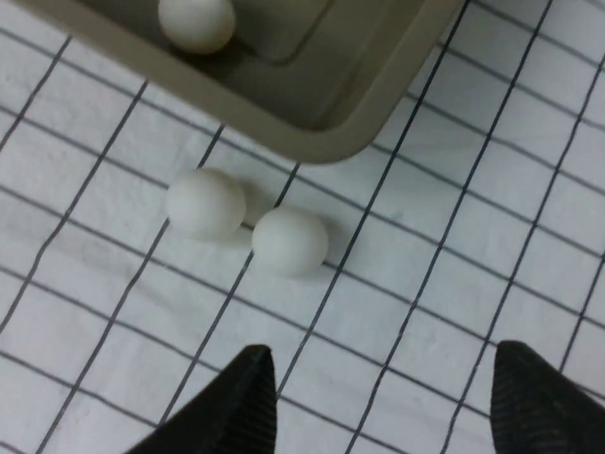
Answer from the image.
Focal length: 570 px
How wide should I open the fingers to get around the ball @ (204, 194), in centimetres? Around 3.9 centimetres, I'd say.
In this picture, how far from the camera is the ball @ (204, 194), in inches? The depth is 11.3 inches.
